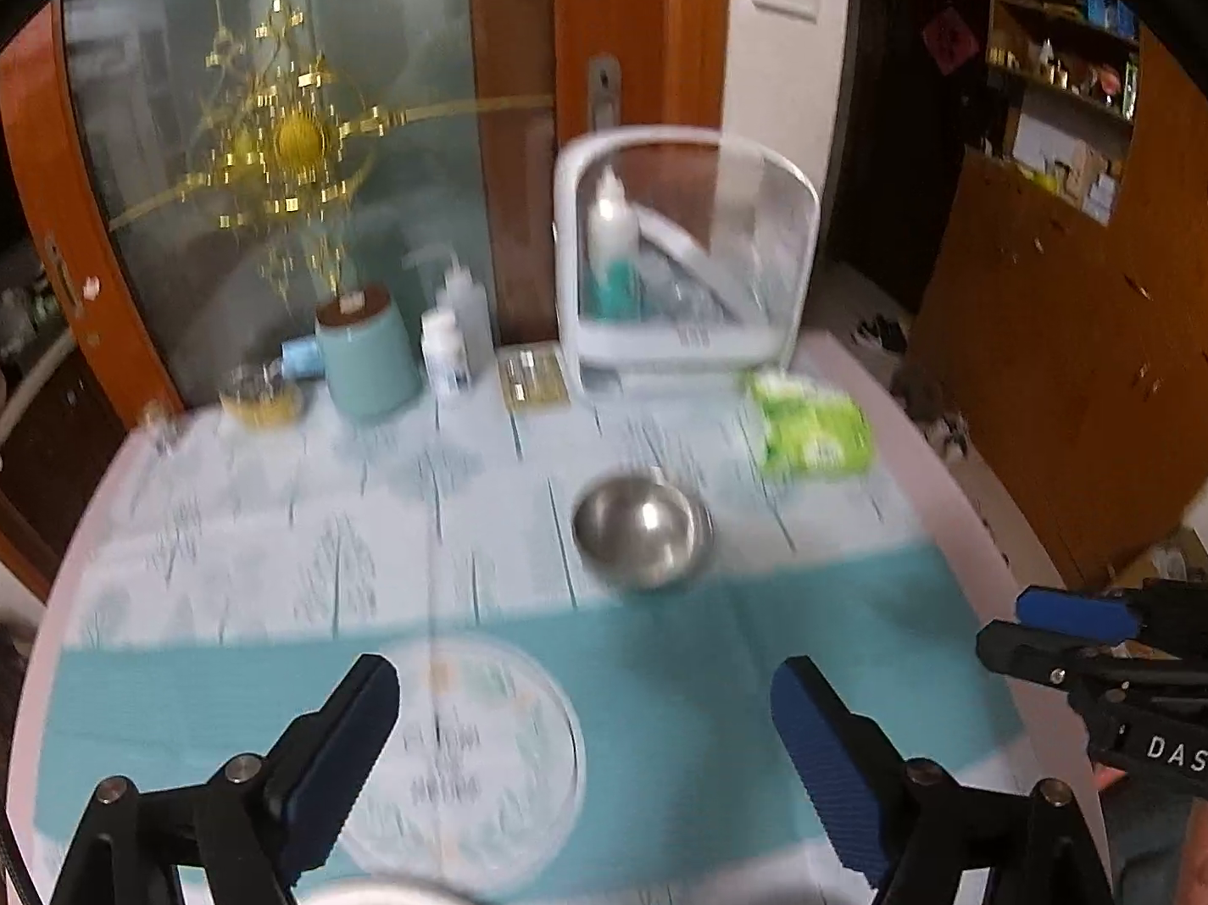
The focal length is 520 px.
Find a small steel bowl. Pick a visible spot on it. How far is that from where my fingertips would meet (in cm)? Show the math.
Where the fingertips would meet: pixel (578, 658), depth ≈ 13.1 cm
Small steel bowl: pixel (640, 530), depth ≈ 42.0 cm
Forward = object depth − fingertip depth = 42.0 − 13.1 = 28.9 cm
Right of the fingertips ≈ 4.9 cm
Down from the fingertips ≈ -2.9 cm
Straight-line distance = √(forward² + right² + down²) = √(28.9² + 4.9² + (-2.9)²) = 29.5 cm
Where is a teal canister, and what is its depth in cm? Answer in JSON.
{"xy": [366, 354], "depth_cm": 50.4}
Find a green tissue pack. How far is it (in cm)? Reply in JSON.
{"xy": [815, 431], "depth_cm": 47.7}
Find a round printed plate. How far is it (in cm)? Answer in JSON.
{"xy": [460, 766], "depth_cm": 33.3}
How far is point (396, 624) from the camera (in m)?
0.41
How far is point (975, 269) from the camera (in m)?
1.35
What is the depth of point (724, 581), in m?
0.43
